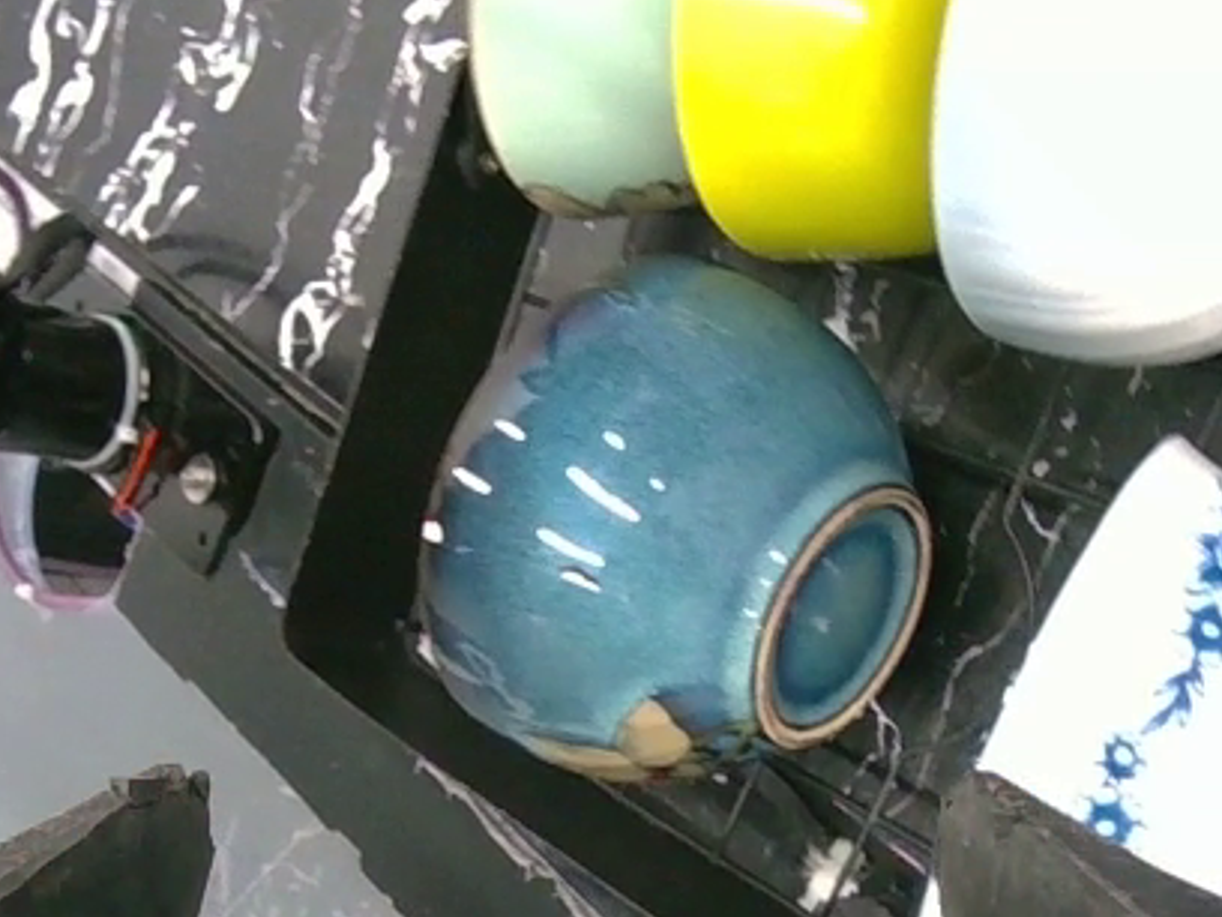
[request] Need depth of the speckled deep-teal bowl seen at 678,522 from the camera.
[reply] 250 mm
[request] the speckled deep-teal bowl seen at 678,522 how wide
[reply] 111 mm
